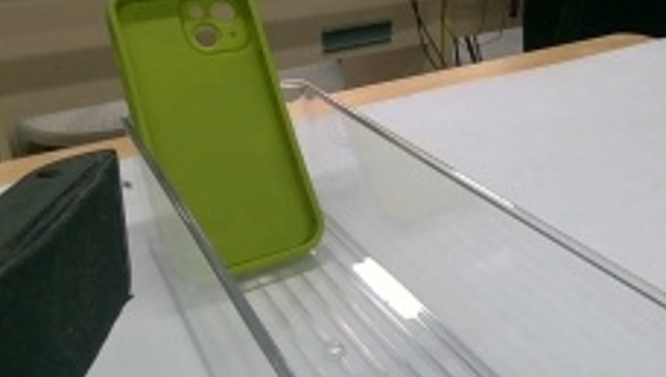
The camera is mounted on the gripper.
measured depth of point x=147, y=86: 1ft.
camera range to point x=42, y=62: 4ft.
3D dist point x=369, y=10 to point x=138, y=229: 5ft.
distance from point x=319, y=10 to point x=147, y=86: 4ft.
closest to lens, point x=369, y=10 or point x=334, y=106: Point x=334, y=106.
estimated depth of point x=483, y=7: 6ft.
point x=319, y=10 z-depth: 5ft.
